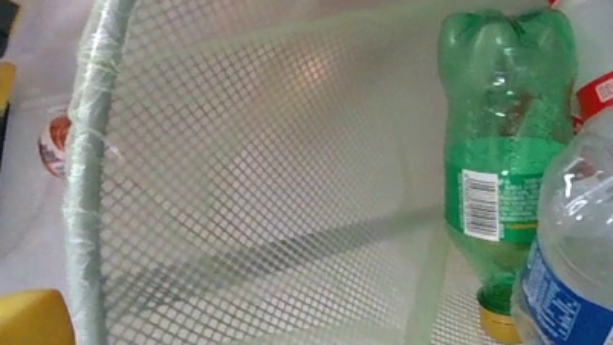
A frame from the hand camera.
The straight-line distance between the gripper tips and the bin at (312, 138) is 0.140 meters.
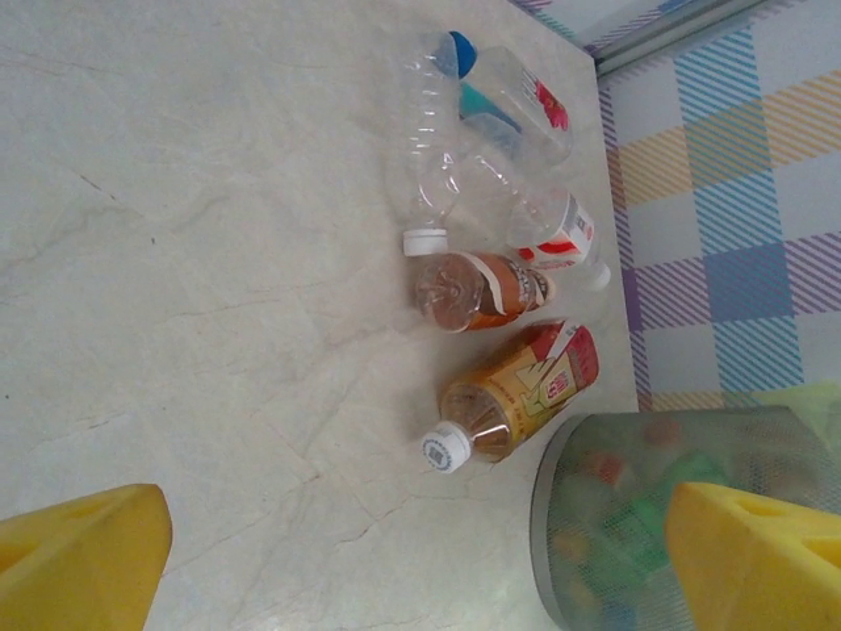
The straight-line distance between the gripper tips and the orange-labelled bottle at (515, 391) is 0.283 meters.
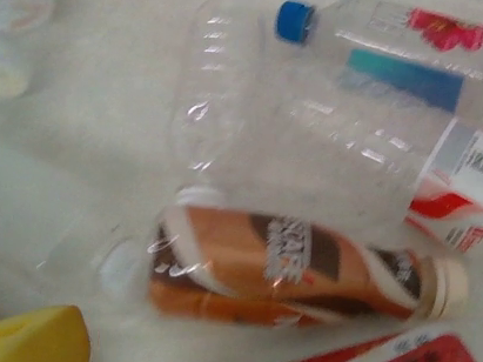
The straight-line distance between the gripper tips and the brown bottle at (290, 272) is 0.129 meters.
